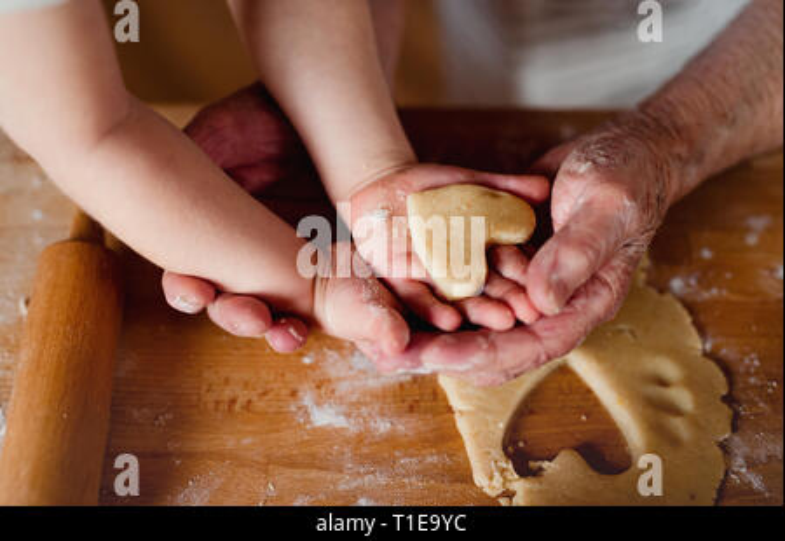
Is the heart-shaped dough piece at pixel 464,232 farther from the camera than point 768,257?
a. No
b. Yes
a. No
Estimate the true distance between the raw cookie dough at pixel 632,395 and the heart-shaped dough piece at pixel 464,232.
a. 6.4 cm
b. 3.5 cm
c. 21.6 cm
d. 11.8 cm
d. 11.8 cm
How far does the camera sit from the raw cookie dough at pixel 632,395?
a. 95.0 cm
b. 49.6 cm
b. 49.6 cm
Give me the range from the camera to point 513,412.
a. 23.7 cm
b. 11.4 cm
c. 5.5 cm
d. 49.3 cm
d. 49.3 cm
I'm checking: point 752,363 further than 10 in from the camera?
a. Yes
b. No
a. Yes
